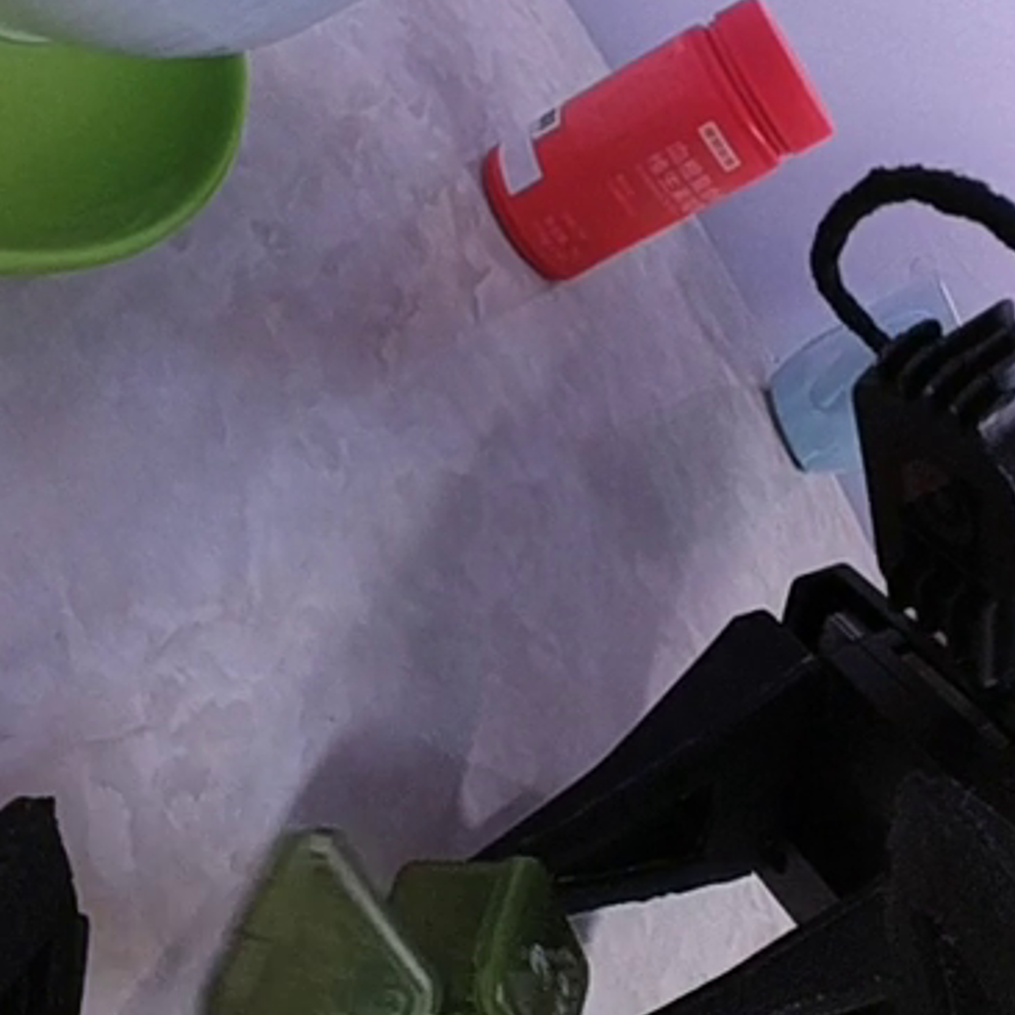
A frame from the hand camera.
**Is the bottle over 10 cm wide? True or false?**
False.

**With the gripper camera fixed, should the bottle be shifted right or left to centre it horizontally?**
Left.

